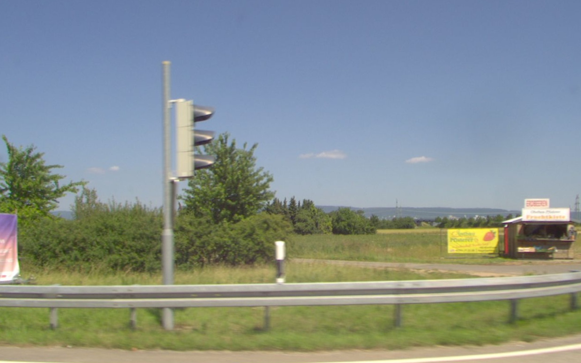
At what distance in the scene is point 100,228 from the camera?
64.2ft

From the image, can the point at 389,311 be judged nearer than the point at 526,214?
Yes

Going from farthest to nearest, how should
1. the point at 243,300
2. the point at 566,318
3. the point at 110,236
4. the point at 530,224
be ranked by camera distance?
the point at 530,224, the point at 110,236, the point at 566,318, the point at 243,300

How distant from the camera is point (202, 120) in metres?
7.44

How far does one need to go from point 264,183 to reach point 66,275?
9.30 m

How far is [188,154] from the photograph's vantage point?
278 inches

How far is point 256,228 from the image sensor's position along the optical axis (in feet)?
64.2

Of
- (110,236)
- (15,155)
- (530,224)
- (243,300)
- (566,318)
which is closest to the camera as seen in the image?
(243,300)

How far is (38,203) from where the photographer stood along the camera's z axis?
20.9 meters

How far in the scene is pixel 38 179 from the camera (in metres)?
21.6

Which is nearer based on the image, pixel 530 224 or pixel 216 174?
pixel 216 174

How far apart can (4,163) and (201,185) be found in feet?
31.6

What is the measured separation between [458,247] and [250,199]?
15383 millimetres

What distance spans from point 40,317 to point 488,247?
27045 millimetres

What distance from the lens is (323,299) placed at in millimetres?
6215

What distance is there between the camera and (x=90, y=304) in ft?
20.7

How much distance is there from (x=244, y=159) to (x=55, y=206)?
8.81m

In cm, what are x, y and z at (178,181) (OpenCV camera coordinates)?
(-164, 0, 675)

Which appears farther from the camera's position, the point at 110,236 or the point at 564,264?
the point at 564,264

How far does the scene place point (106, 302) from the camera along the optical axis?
6.31 metres

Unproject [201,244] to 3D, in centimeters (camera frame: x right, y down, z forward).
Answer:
(-379, 261, 1937)

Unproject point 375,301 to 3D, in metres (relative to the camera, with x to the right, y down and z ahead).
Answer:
(1.17, 1.58, 6.20)

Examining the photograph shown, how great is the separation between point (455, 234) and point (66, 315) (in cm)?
2629
